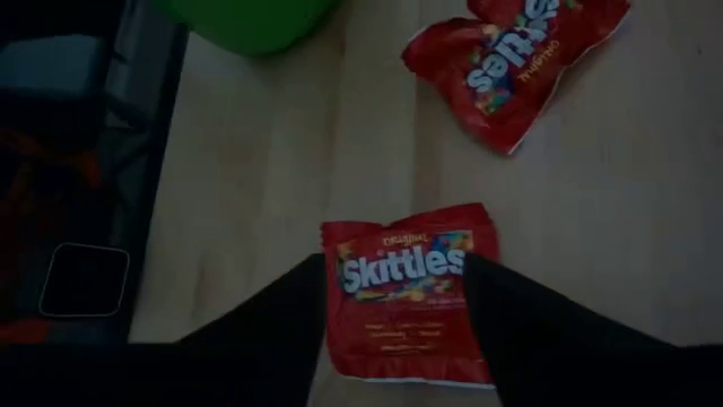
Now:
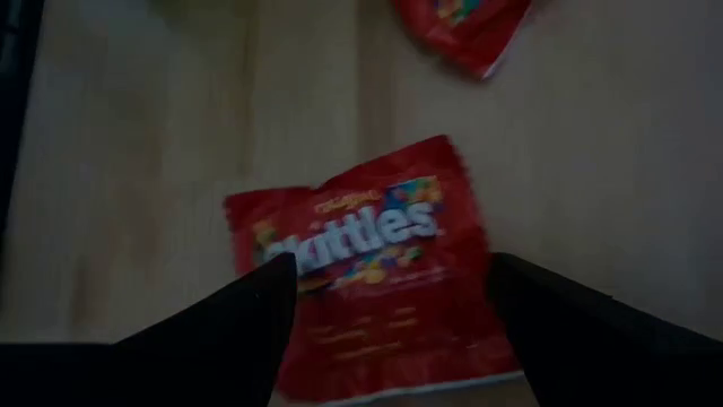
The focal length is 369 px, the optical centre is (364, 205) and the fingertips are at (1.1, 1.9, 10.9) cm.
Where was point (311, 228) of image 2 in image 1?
[378, 254]
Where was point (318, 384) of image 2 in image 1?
[366, 365]
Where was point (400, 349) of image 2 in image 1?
[426, 351]
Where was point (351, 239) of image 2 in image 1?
[405, 267]
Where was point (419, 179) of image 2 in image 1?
[460, 231]
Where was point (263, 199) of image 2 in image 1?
[348, 228]
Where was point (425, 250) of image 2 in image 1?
[456, 284]
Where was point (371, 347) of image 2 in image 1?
[406, 346]
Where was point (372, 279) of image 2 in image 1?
[415, 298]
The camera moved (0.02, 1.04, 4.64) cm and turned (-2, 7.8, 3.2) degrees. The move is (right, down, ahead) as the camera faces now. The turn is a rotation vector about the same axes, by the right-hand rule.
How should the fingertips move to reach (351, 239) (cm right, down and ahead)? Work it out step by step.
In image 1: (405, 267)
Lens distortion: small
Without the rotation = (405, 267) rotated by (2, -7.8, -3.2) degrees = (358, 253)
Shift in y = 253 - 239 = 14 px
Pixels from centre = 253 - 205 = 48 px
Depth = (focal length · move down - pixels from centre · move ahead) / shift = (369 · 1.04 - 48 · 4.64) / 14 = (383.76 - 222.72) / 14 = 161.04 / 14 = 11.5 cm
Right of the camera = (x - centre x) · depth / focal length = (351 - 364) · 11.5 / 369 = -0.4 cm
Down from the camera = (y - centre y) · depth / focal length = (239 - 205) · 11.5 / 369 = 1.1 cm
From the fingertips = (right, down, depth) - fingertips = (-0.4, 1.1, 11.5) - (1.1, 1.9, 10.9) = (-1.5, -0.8, 0.6) cm
Would the fingertips close on that exact spot? maybe
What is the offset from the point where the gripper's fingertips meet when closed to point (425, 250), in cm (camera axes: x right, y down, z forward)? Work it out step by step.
In image 1: (456, 284)
Lens distortion: small
Without the rotation = (456, 284) rotated by (2, -7.8, -3.2) degrees = (407, 265)
Shift in x = 407 - 425 = -18 px
Pixels from centre = 407 - 364 = 43 px
Depth = (focal length · move right - pixels from centre · move ahead) / shift = (369 · 0.02 - 43 · 4.64) / (-18) = (7.38 - 199.52) / (-18) = -192.14 / (-18) = 10.7 cm
Right of the camera = (x - centre x) · depth / focal length = (425 - 364) · 10.7 / 369 = 1.8 cm
Down from the camera = (y - centre y) · depth / focal length = (250 - 205) · 10.7 / 369 = 1.3 cm
From the fingertips = (right, down, depth) - fingertips = (1.8, 1.3, 10.7) - (1.1, 1.9, 10.9) = (0.7, -0.6, -0.2) cm
Would the fingertips close on that exact spot? yes
